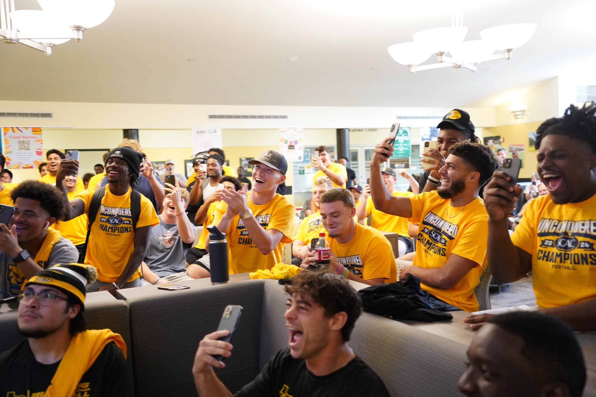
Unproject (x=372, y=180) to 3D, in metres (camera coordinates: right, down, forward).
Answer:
(0.41, -0.10, 2.52)

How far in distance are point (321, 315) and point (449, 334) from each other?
43cm

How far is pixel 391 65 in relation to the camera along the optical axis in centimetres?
875

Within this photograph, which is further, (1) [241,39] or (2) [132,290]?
(1) [241,39]

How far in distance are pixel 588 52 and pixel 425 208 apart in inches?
377

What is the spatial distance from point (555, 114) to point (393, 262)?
10416mm

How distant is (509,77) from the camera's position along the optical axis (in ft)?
34.9

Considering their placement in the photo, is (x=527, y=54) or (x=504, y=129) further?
(x=504, y=129)

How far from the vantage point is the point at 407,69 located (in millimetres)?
8992

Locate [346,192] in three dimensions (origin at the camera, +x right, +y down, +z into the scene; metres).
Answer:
(0.28, -0.04, 2.66)

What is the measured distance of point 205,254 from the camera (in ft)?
12.3

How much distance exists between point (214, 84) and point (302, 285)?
730 centimetres

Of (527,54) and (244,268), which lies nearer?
(244,268)

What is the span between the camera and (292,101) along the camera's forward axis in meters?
9.67

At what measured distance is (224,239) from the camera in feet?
8.21

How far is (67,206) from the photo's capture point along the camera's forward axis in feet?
8.94

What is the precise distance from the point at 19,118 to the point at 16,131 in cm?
29

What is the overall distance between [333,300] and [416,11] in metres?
6.11

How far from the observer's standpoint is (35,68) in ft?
22.6

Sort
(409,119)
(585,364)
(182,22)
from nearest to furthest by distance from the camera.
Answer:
(585,364) < (182,22) < (409,119)

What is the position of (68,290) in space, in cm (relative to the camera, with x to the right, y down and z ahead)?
(-88, 35, 175)

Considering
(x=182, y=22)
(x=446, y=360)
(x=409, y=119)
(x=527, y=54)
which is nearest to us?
(x=446, y=360)

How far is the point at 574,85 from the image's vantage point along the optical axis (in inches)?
430
